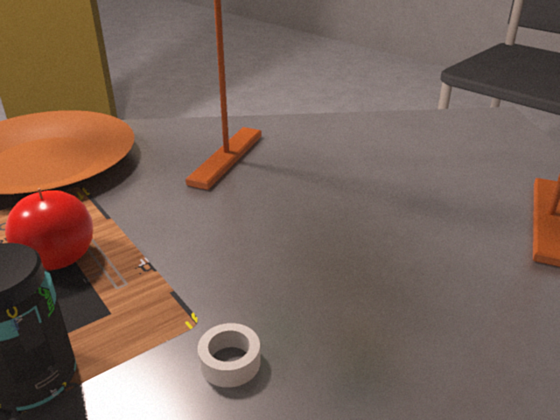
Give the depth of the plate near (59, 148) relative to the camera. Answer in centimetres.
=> 73
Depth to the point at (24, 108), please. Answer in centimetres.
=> 197
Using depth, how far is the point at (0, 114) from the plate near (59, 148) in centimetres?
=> 193
